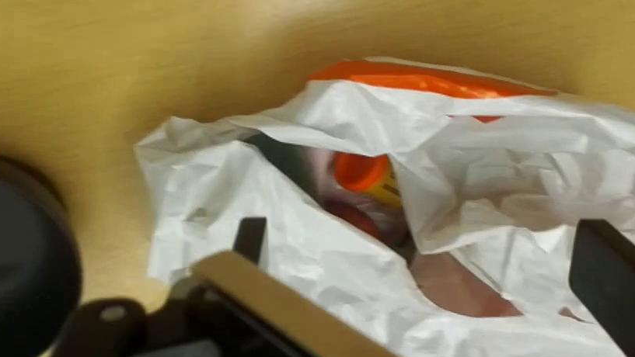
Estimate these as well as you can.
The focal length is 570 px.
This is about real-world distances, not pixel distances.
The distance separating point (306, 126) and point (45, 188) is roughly 19 cm.
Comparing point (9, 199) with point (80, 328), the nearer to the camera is point (80, 328).
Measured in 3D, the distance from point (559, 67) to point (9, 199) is 43 cm.
